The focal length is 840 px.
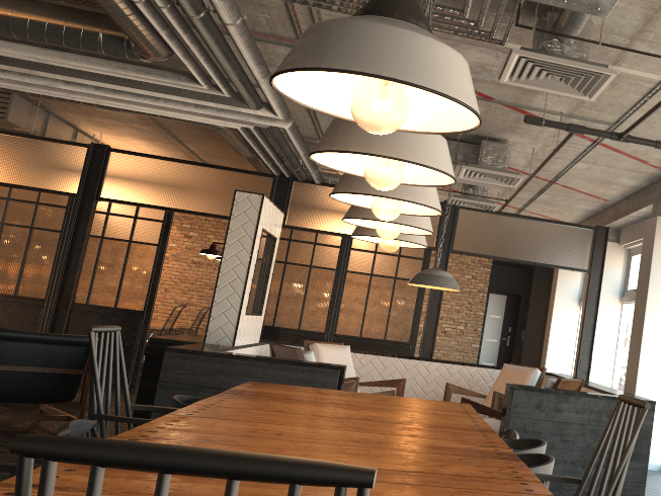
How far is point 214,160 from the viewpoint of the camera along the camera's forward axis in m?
13.1

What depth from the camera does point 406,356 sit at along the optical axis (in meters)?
9.83

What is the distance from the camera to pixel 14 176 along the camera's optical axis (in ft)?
36.3

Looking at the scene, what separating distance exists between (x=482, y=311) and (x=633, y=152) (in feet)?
25.7

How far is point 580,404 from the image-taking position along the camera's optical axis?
6298 millimetres

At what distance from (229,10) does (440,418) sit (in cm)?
252

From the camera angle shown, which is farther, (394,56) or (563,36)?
(563,36)

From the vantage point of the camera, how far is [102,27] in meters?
6.56

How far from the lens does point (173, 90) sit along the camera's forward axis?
24.0 ft

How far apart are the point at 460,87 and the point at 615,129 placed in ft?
19.7

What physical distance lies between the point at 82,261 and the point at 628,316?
6.48 metres

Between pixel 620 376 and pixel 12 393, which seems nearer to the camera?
pixel 12 393

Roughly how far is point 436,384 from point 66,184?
185 inches

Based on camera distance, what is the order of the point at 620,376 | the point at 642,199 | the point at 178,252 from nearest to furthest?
the point at 642,199, the point at 620,376, the point at 178,252

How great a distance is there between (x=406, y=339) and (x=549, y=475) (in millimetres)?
8682

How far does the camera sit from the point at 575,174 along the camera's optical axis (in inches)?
366

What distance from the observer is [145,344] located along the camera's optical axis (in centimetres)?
1188

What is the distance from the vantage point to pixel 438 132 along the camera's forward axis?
1.67 meters

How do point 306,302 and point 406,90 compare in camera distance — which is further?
point 306,302

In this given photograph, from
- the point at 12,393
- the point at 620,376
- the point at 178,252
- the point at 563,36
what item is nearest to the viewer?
the point at 563,36

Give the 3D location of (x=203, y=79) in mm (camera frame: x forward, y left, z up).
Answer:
(6755, 856, 1222)

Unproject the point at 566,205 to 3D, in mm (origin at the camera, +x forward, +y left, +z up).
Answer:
(11554, -3161, 574)

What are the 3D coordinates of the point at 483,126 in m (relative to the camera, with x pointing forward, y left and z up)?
(7.92, -1.36, 1.14)
